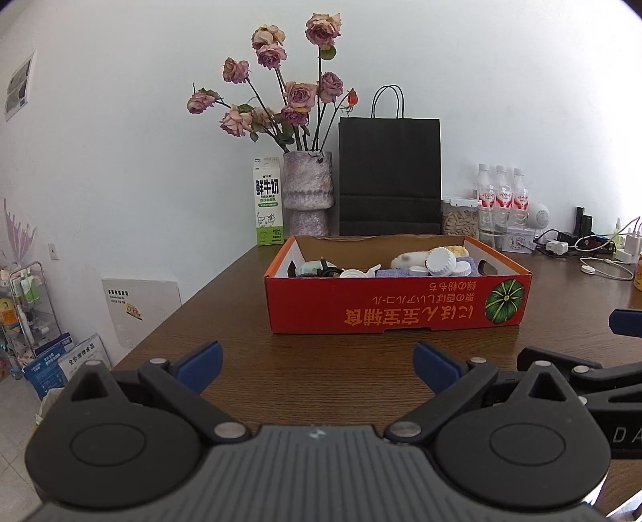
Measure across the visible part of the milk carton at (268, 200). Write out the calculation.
Actual size ≈ 6.9 cm
Opposite edges: (254, 202), (280, 200)
Size in the image = sqrt((280 - 254)^2 + (202 - 200)^2) = 26 px
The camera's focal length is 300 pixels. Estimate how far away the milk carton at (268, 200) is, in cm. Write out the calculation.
Distance = focal length * actual size / size in the image = 300 * 6.9 / 26 = 79.6 cm
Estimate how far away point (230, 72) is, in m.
0.567
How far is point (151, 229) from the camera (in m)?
0.937
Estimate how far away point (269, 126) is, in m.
0.725
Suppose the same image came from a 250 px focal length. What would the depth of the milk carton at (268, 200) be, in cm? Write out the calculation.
Distance = focal length * actual size / size in the image = 250 * 6.9 / 26 = 66.3 cm
